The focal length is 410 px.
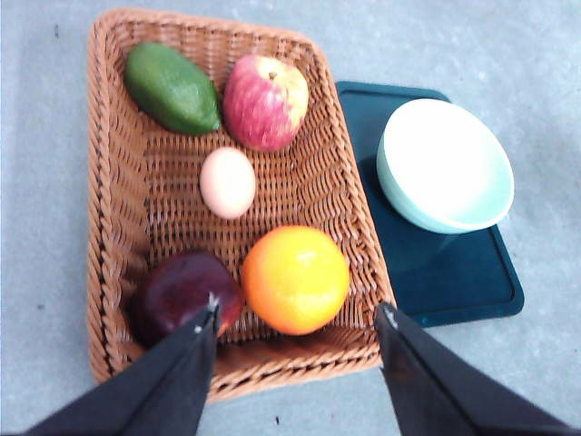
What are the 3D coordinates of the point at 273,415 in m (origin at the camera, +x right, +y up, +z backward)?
(-0.021, -0.144, -0.301)

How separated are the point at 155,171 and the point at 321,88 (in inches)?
6.33

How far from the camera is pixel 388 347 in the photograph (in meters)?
0.111

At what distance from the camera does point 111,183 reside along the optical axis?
0.272 m

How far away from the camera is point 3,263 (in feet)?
0.935

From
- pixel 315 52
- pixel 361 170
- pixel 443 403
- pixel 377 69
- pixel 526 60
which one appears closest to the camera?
pixel 443 403

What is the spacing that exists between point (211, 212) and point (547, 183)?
1.370 feet

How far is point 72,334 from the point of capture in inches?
11.05

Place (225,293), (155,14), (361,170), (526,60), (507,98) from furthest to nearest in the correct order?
(526,60) → (507,98) → (361,170) → (155,14) → (225,293)

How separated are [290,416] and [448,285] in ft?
0.633

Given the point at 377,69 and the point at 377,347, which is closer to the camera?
the point at 377,347

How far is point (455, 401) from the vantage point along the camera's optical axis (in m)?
0.077

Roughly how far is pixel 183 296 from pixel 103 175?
0.314 feet

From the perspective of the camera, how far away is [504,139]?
52.1cm

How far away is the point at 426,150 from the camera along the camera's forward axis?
445 mm

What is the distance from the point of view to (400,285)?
0.378m

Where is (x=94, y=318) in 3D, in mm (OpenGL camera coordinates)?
(-115, -56, -231)

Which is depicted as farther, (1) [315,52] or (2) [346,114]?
(2) [346,114]

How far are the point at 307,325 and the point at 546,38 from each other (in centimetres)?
65.2

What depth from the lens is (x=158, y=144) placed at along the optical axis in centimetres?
34.8

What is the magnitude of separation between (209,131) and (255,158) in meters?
0.050

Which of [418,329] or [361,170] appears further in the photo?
[361,170]

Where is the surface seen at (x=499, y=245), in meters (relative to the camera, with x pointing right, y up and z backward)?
(0.207, -0.030, -0.435)
